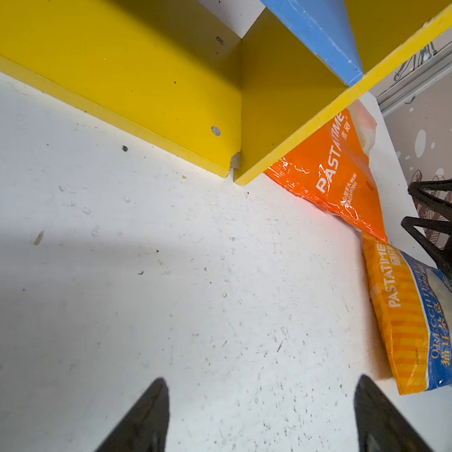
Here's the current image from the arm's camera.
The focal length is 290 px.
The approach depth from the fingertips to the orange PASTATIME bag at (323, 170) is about 11 in.
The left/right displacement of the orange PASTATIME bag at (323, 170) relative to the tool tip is 3 in to the right.
